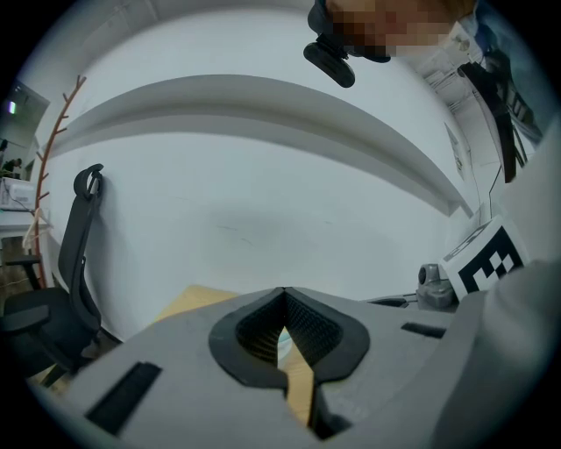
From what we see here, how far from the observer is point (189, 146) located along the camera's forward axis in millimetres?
427

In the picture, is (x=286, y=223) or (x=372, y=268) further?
(x=372, y=268)

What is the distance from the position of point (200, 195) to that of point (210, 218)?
9.9 cm

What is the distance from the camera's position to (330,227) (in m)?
0.514

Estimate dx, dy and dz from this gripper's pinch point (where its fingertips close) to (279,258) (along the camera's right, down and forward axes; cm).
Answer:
(-1.7, 7.9, 37.6)

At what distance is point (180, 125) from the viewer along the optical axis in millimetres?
414

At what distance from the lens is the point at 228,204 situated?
17.97 inches

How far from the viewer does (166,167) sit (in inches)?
16.31

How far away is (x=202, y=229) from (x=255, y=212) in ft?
0.686

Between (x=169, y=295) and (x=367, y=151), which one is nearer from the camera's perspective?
(x=169, y=295)

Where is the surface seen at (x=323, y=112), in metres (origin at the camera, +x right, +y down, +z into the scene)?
(0.170, -0.442, 0.425)

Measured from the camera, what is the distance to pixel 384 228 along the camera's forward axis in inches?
22.16

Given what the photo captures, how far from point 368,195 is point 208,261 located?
0.737 meters

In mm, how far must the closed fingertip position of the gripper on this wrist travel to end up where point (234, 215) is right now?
401

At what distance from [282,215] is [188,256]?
39.7cm

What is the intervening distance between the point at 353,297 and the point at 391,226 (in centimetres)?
40.8

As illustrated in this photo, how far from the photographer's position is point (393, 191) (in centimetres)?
57.2

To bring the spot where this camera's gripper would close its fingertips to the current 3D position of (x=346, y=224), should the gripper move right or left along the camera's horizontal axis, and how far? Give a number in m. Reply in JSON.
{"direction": "right", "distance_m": 0.268}

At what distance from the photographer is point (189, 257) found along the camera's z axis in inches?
17.22

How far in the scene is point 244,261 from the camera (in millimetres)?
467

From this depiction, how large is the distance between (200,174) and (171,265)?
0.376 metres

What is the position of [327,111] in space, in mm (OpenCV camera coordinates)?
(181, -440, 416)

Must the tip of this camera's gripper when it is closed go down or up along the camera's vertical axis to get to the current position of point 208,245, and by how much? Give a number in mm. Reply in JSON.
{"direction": "down", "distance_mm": 28}

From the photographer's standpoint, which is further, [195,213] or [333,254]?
[333,254]

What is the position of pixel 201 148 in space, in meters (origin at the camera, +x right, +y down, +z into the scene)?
(-0.317, -0.294, 0.435)
